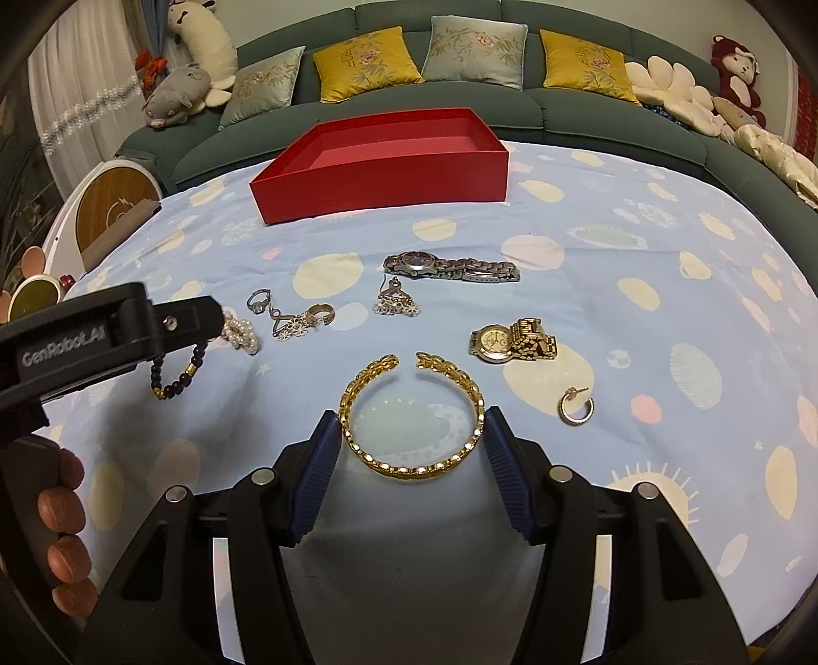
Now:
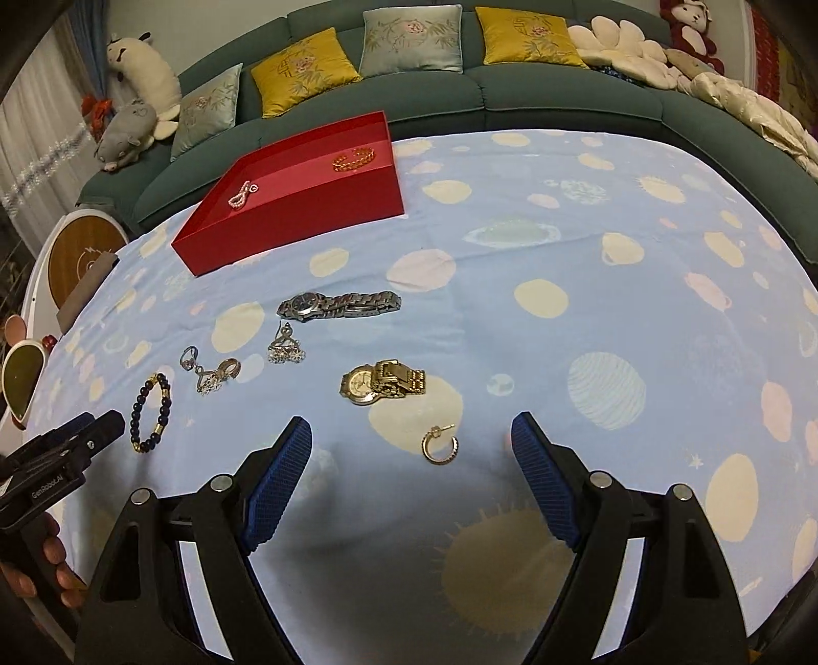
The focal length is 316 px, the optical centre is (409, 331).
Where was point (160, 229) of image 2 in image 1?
[215, 183]
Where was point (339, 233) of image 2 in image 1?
[438, 206]
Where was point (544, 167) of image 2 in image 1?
[621, 188]
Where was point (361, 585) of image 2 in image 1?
[495, 561]
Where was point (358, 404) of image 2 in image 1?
[490, 362]
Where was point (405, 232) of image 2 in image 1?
[511, 217]
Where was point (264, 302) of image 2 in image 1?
[363, 255]
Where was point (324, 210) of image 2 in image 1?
[431, 180]
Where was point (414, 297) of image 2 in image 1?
[532, 273]
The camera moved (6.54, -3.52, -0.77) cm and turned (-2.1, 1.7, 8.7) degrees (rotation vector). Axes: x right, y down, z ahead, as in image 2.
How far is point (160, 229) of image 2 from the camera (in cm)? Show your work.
Same point in image 1: (215, 183)
Lens distortion: too large to triangulate
Depth by eye ≈ 42.0 cm
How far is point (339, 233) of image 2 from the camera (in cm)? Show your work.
Same point in image 1: (438, 206)
Lens distortion: too large to triangulate
Depth by eye ≈ 26.9 cm
